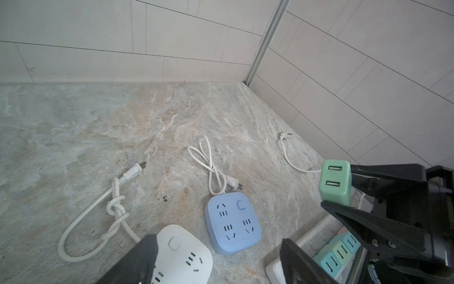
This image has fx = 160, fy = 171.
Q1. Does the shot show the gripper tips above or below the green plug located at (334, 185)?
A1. below

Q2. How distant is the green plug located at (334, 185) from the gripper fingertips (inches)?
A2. 5.9

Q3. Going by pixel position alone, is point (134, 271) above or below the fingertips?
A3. below

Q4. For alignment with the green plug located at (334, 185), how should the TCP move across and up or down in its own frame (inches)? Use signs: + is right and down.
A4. (5.0, 0.8)

